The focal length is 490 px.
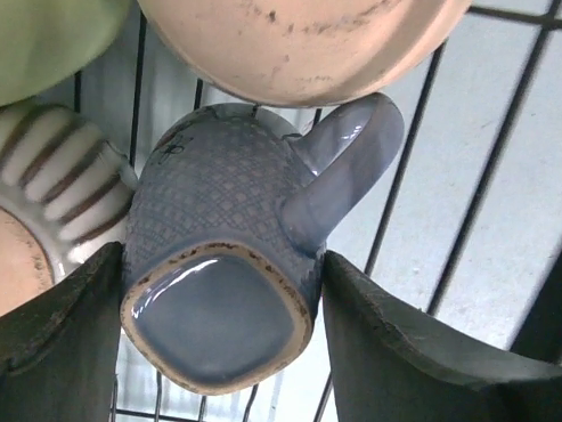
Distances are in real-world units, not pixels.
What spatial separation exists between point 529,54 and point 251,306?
0.19 meters

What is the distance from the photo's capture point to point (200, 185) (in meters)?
0.13

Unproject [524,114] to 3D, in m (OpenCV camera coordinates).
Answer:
(0.117, -0.047, 0.246)

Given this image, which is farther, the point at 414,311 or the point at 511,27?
the point at 511,27

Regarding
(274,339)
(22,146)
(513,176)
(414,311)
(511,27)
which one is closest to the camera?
(414,311)

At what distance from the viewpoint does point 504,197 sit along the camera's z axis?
0.27 meters

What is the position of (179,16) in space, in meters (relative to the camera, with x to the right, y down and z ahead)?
(-0.025, -0.048, 0.117)

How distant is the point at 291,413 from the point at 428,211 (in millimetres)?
164

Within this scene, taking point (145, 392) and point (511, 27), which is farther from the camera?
point (145, 392)

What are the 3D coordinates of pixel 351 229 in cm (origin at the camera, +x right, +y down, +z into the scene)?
(3.7, 1.0, 26.9)

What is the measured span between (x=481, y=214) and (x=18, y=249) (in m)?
0.23

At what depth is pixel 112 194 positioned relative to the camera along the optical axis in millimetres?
165

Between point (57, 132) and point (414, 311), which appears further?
point (57, 132)

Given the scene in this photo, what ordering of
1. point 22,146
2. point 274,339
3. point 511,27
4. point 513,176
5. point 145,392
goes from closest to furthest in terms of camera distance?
point 274,339
point 22,146
point 511,27
point 513,176
point 145,392

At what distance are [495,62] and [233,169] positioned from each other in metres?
0.16

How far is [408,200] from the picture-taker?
0.863ft

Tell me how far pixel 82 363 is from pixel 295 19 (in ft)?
0.27

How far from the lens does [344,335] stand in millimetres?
115

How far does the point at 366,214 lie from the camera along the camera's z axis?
26.5 cm

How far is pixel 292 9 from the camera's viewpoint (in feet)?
0.36

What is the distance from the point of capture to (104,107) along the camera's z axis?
227 millimetres

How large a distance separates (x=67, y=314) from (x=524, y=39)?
22.8 cm

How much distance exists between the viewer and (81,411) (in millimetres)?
85
